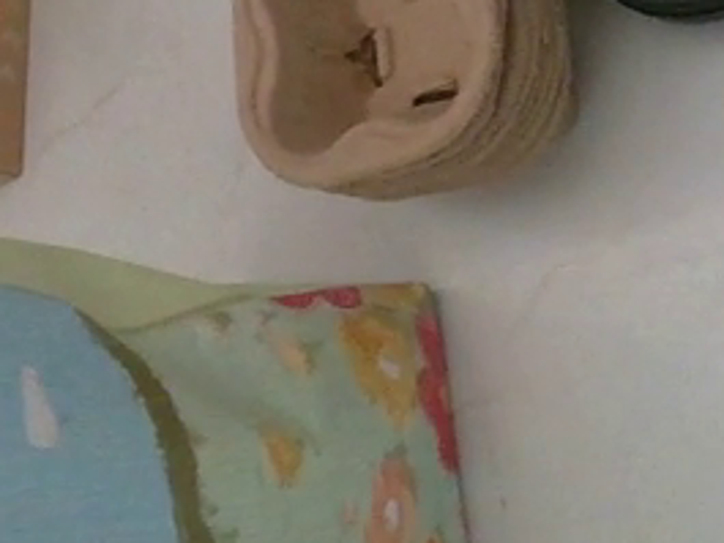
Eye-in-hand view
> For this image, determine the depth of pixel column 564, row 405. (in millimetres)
364 mm
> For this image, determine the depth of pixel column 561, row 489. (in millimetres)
362 mm
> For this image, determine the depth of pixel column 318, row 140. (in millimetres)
356 mm
